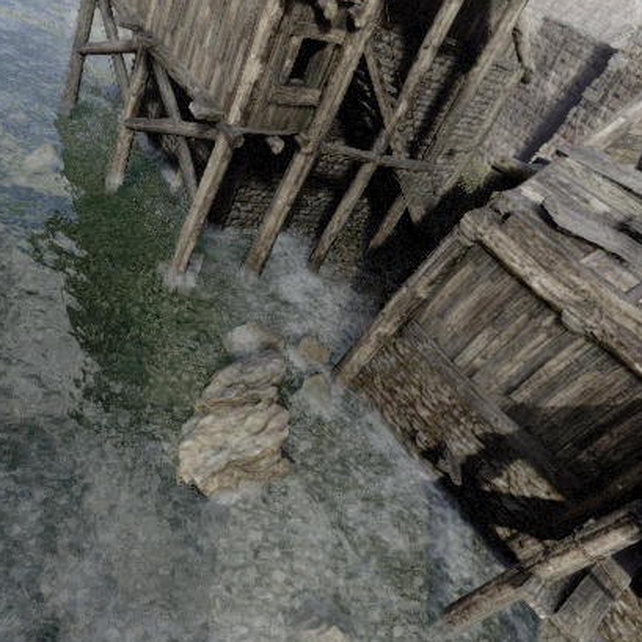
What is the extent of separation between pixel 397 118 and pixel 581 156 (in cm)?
480

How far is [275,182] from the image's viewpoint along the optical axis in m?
15.6

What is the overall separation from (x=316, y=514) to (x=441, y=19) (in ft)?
37.1

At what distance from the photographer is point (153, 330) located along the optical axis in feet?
38.7

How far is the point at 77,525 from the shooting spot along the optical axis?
7.78m

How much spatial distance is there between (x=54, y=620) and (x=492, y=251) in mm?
9437

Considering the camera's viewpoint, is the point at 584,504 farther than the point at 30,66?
No

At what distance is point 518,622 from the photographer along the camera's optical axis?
9769mm

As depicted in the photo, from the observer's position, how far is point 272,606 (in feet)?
26.9

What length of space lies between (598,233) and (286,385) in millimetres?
6948

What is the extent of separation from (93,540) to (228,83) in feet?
30.5

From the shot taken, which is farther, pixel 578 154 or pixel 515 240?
pixel 578 154

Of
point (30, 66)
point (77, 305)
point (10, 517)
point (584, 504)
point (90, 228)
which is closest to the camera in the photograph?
point (10, 517)

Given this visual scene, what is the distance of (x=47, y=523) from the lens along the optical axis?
7.59 metres

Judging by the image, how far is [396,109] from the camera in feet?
43.8

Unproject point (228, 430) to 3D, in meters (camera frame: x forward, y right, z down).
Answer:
(8.63, -1.66, 1.95)

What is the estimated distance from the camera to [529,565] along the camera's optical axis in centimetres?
770

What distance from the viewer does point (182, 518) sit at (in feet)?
28.4

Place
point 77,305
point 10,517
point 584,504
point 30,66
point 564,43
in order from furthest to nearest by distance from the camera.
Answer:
point 564,43 → point 30,66 → point 77,305 → point 584,504 → point 10,517

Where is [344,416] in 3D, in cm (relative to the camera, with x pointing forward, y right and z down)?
(1204, 50, 232)

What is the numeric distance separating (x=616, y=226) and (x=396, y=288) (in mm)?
7695

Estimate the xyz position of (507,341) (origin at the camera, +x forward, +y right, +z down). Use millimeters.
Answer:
(9818, 3429, 418)
